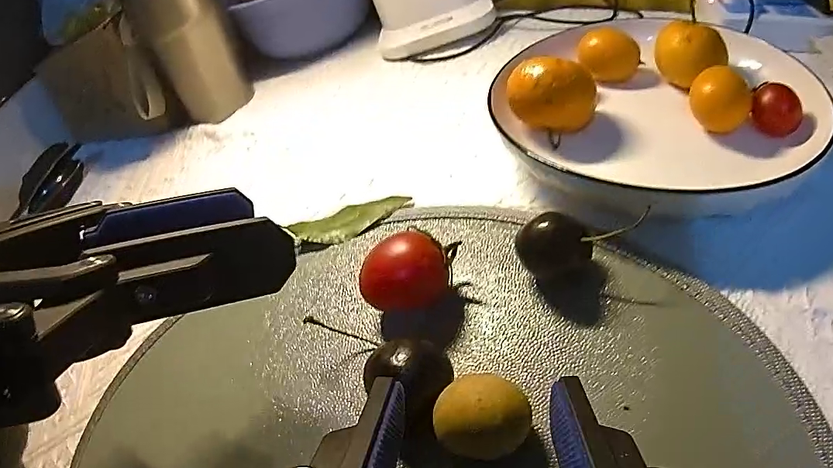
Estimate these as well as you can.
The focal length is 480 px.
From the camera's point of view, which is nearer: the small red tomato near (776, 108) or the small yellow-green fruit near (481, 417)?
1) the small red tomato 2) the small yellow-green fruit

2) the small yellow-green fruit

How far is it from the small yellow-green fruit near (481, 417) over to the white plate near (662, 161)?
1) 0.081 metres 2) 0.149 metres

2) 0.149 metres

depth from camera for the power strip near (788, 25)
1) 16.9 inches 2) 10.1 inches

2) 10.1 inches

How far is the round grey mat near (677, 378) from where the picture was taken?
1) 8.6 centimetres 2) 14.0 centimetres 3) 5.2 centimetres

2) 14.0 centimetres

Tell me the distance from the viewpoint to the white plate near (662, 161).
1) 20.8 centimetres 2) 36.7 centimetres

1) 20.8 centimetres

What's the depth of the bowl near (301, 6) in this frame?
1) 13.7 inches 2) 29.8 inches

1) 13.7 inches

